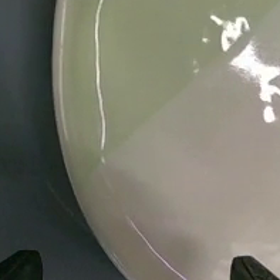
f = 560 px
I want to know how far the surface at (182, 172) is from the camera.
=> roughly 15.8cm
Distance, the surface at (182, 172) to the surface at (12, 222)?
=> roughly 5.4cm
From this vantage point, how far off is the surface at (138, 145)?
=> roughly 15.1cm
